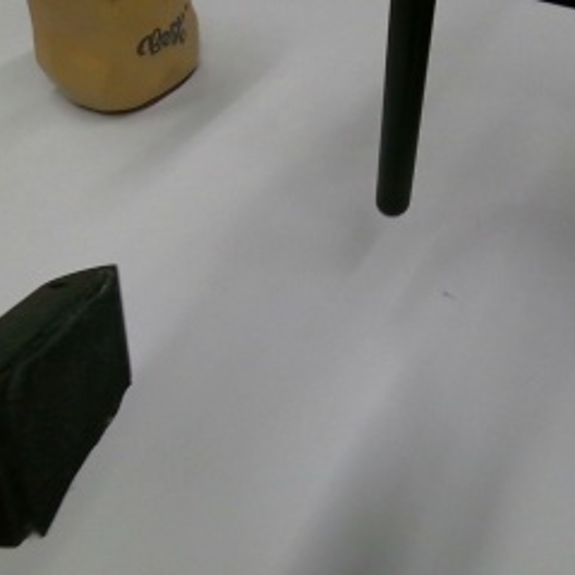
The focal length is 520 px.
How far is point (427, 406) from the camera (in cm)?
17.8
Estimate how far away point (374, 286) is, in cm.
20.8
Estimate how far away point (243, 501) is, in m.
0.156
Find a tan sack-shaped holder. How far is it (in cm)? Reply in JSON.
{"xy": [116, 46], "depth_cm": 24.2}
